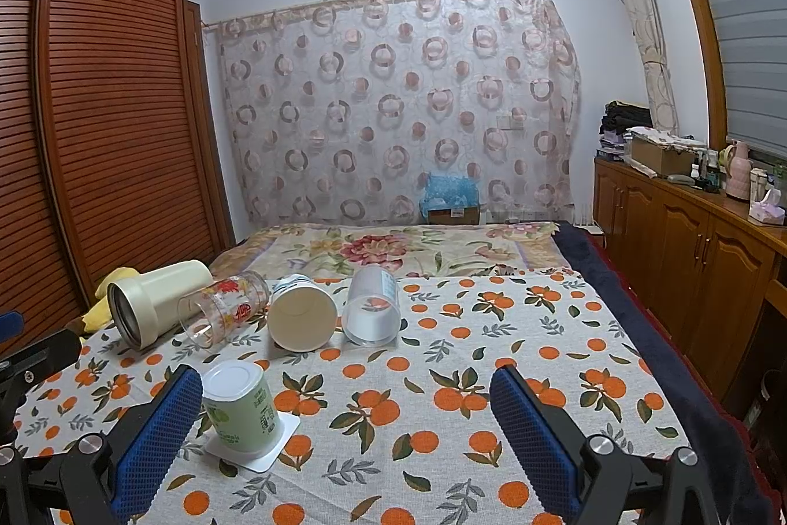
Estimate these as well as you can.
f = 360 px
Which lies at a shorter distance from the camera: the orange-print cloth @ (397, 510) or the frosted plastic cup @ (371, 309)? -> orange-print cloth
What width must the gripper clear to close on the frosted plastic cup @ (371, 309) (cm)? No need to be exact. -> 5
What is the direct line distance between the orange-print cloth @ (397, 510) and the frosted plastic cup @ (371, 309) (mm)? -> 193
